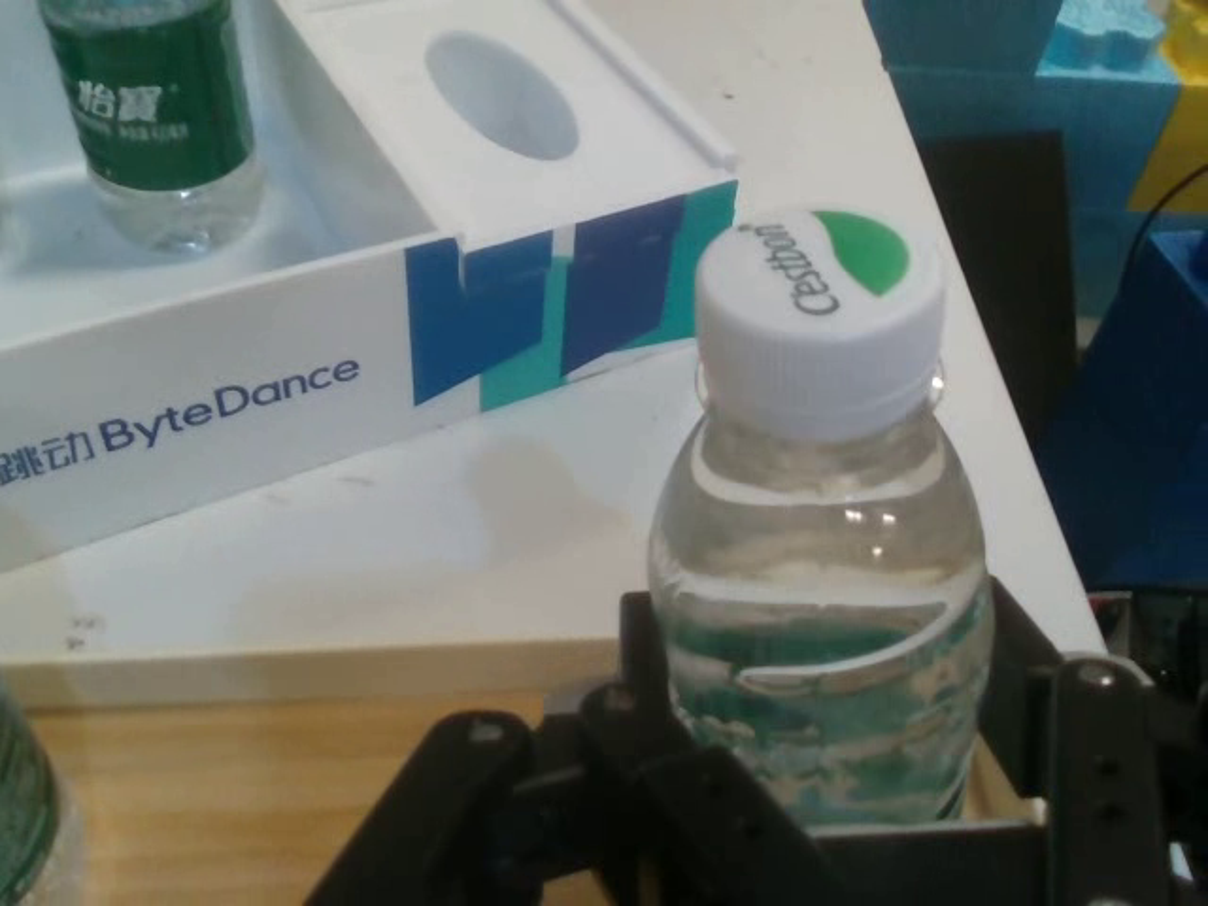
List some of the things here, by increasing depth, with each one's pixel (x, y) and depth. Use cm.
1. white cardboard box: [472, 206]; 35.3 cm
2. light blue toy block: [1112, 34]; 110.7 cm
3. light blue toy block: [1108, 121]; 115.3 cm
4. light blue toy block: [1101, 238]; 126.5 cm

